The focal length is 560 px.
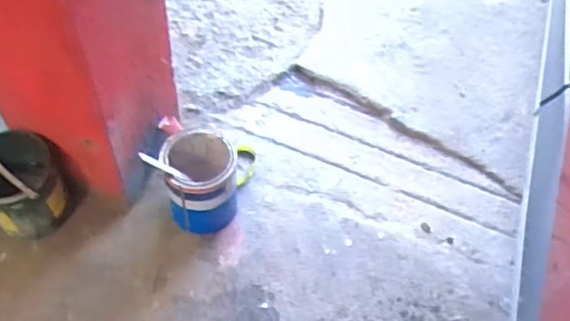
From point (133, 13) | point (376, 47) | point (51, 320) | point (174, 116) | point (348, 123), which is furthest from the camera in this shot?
point (376, 47)

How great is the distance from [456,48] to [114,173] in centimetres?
119.2

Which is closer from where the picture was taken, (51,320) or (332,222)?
(51,320)

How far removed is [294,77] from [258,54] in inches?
5.37

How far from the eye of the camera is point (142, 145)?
126.7 cm

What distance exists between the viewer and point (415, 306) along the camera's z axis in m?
1.292

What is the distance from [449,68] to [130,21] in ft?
3.677

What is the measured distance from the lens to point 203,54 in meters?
1.703

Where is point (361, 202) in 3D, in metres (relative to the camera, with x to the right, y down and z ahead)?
(0.200, 0.110, 1.450)

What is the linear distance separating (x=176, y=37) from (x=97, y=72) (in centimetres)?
77.9

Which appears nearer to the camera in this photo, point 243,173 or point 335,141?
point 243,173

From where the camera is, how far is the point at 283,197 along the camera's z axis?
1.426 metres

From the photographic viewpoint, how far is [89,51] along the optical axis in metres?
0.927

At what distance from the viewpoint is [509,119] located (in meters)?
1.686

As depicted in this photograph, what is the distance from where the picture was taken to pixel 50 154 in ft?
4.009

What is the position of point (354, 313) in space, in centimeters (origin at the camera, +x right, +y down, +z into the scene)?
(15.8, 35.0, 127.2)

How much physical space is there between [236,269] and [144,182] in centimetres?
29.9

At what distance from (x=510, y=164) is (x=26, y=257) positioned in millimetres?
1285

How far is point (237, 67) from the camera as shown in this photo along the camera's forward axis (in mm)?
1702

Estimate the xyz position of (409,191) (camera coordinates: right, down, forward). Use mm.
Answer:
(338, 84, 1506)

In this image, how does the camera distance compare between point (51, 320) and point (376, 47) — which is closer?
point (51, 320)

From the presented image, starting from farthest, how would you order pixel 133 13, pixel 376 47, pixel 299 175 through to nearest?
pixel 376 47 > pixel 299 175 > pixel 133 13

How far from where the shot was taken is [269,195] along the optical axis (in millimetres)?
1425
